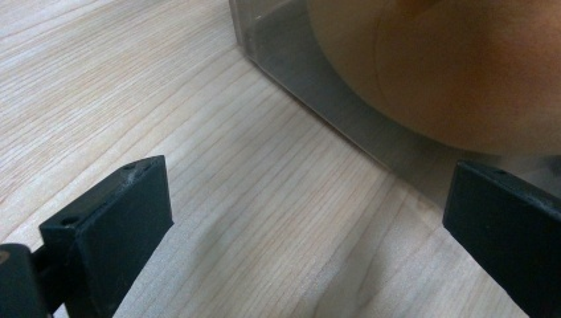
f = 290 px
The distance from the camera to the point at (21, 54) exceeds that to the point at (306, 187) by 24 mm.
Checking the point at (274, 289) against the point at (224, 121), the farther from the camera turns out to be the point at (224, 121).
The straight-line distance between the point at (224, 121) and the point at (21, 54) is 116 mm.
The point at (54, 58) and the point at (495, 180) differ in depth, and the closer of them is the point at (495, 180).
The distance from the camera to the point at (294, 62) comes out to 117 mm.
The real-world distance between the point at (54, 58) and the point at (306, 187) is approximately 149 mm.
